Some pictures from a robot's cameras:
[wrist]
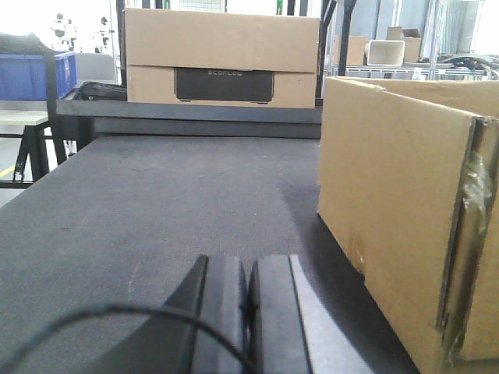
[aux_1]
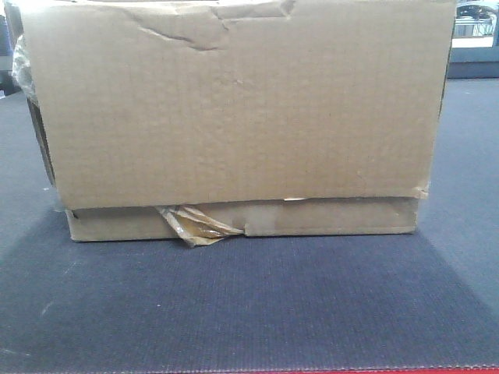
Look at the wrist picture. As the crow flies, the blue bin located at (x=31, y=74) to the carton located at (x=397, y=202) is 1280 mm.
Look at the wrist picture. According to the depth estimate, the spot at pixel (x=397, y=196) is 308 mm from the camera.
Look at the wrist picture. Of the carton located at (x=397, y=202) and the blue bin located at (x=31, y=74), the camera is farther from the blue bin.
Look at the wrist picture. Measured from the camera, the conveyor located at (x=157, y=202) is 570 mm away.
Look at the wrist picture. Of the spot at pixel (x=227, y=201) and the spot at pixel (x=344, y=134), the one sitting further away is the spot at pixel (x=227, y=201).
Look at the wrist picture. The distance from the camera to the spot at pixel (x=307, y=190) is 636 mm.
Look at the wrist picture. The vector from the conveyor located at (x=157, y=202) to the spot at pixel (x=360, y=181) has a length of 310 mm.
